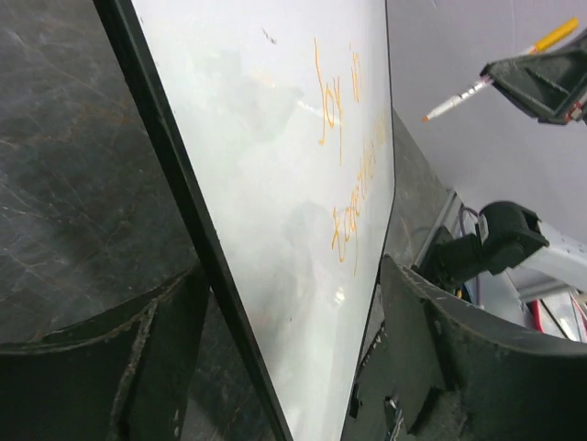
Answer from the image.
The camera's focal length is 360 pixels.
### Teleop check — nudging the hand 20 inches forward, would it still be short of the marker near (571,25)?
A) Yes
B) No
B)

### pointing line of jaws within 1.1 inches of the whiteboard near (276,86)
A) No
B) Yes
A)

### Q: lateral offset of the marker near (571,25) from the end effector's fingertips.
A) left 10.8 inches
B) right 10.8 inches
B)

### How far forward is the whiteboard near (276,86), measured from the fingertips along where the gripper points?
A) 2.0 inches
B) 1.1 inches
A)

